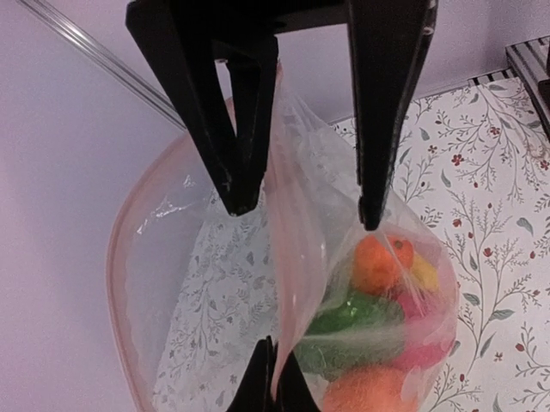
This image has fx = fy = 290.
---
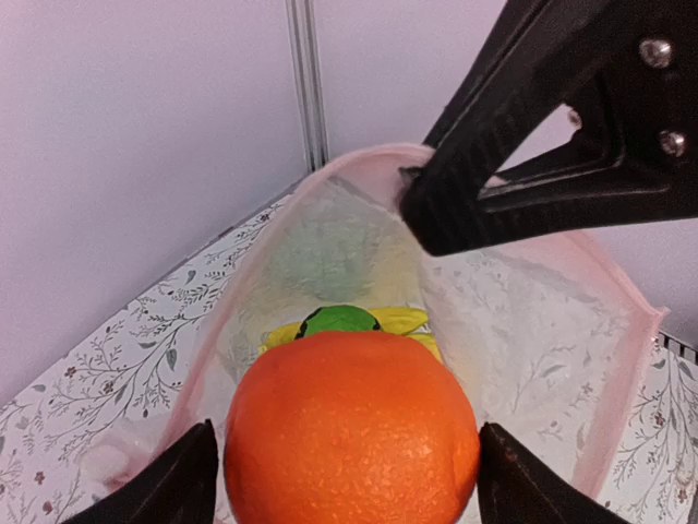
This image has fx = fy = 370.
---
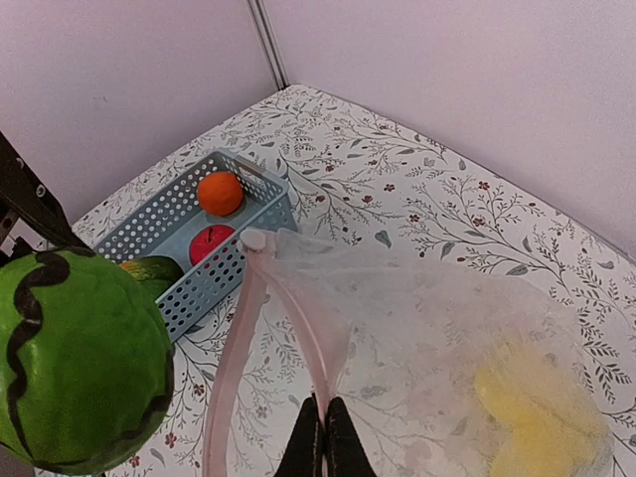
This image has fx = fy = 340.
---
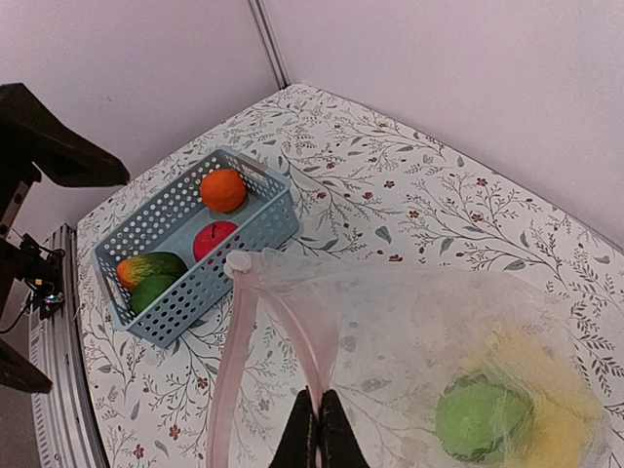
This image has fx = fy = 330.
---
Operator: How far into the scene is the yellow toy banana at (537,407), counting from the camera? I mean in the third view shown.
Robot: 25.2 cm.
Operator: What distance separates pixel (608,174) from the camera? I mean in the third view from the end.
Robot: 7.4 cm.
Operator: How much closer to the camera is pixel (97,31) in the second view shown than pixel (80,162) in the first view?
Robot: 20.8 cm.
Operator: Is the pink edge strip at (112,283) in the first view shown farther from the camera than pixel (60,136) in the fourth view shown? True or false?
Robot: True.
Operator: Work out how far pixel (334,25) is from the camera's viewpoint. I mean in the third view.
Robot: 58.4 cm.
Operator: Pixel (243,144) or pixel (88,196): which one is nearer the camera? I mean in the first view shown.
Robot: Pixel (243,144).
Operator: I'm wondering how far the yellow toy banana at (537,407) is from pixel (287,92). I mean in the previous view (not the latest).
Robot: 83.6 cm.
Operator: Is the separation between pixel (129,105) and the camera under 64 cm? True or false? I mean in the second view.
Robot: True.
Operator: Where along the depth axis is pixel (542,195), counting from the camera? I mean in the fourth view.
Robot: 42.2 cm.
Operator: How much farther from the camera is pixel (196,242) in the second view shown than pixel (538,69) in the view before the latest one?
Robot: 22.0 cm.
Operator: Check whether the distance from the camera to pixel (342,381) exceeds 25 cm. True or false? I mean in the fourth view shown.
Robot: True.
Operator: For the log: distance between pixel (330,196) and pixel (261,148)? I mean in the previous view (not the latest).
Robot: 22.8 cm.
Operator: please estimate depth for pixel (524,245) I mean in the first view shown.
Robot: 24.7 cm.
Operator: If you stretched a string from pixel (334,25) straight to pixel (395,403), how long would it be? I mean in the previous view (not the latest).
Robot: 65.0 cm.
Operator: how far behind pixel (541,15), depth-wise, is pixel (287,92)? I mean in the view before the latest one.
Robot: 54.9 cm.
